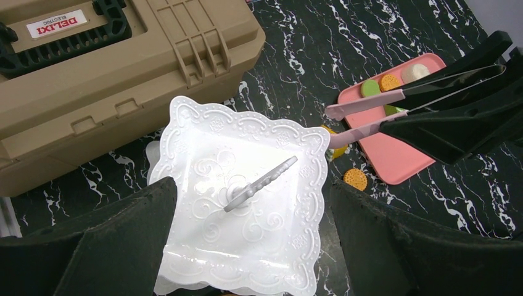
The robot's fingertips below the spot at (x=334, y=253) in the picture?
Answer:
no
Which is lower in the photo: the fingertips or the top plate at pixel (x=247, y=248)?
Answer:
the top plate at pixel (x=247, y=248)
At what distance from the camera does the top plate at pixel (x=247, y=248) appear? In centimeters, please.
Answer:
21.8cm
